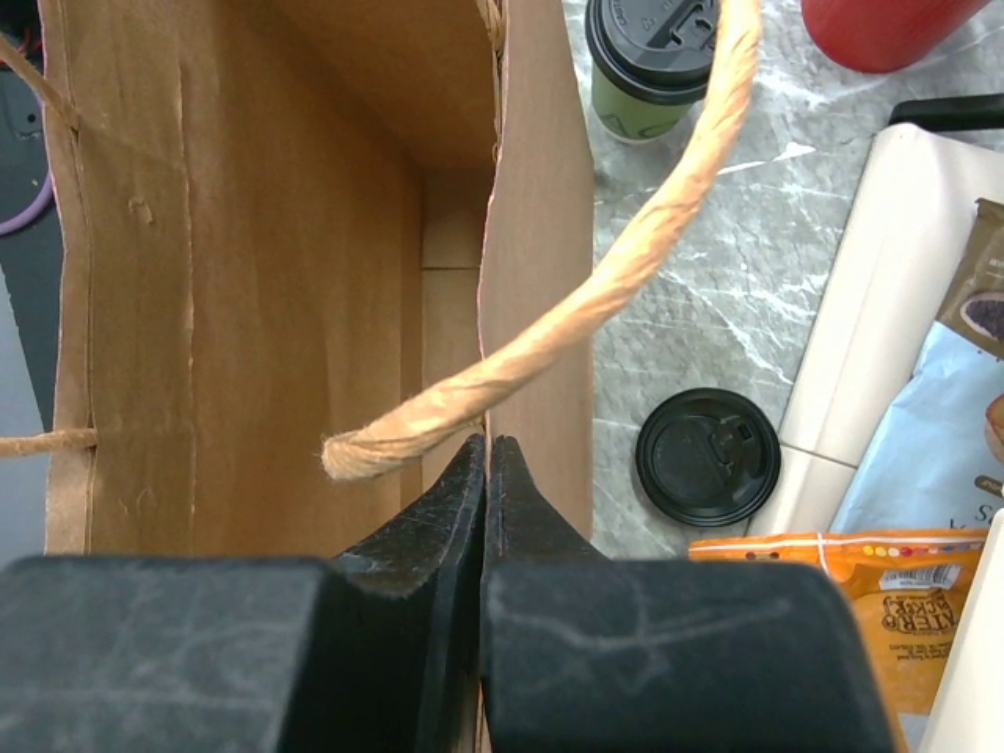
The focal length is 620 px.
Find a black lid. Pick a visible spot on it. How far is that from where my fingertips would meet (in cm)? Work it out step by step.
Where the fingertips would meet: at (491, 450), depth ≈ 14.9 cm
Black lid: at (709, 447), depth ≈ 41.7 cm
Forward = object depth − fingertip depth = 41.7 − 14.9 = 26.8 cm
Right of the fingertips ≈ 13.8 cm
Down from the fingertips ≈ 3.2 cm
Total distance = √(forward² + right² + down²) = √(26.8² + 13.8² + 3.2²) = 30.3 cm
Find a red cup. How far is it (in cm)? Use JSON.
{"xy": [866, 35], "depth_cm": 40.3}
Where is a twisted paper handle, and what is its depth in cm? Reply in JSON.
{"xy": [402, 435], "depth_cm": 10.8}
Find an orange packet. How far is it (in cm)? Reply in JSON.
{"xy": [904, 581], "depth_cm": 35.8}
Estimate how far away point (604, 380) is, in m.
0.438
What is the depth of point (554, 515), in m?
0.095
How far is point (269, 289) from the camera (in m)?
0.226
